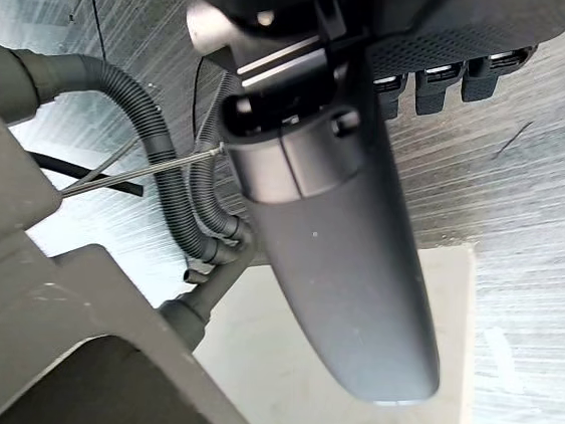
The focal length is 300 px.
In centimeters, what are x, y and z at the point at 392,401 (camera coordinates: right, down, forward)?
(2.9, 5.0, 7.9)

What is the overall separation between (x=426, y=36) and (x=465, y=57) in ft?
0.058

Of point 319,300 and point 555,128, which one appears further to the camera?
point 555,128

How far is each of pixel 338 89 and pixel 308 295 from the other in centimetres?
3.9

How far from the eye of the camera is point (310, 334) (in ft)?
0.223

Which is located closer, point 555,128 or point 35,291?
point 35,291

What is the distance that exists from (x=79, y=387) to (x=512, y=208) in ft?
2.280

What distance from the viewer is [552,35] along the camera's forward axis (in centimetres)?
6.3

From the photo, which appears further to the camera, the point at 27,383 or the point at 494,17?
the point at 27,383

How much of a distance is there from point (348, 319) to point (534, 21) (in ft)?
0.232

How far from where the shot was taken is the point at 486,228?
0.610 meters

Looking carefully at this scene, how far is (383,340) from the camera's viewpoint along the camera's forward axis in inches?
2.59

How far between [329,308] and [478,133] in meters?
0.600

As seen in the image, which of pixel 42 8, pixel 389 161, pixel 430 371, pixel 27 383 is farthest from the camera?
pixel 42 8

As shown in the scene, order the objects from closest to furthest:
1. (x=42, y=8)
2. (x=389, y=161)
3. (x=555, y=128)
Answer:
(x=389, y=161) < (x=555, y=128) < (x=42, y=8)

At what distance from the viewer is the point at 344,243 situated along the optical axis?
0.174 feet

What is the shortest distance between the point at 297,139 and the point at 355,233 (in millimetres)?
19

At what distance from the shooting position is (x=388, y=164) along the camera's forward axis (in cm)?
5.0

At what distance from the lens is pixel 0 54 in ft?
0.685

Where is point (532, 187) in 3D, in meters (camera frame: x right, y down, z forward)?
(0.463, -0.045, 0.531)

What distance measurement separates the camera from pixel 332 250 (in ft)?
0.178

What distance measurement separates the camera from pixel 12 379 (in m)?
0.155

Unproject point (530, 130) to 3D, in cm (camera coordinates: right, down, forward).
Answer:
(42.5, -14.0, 48.9)
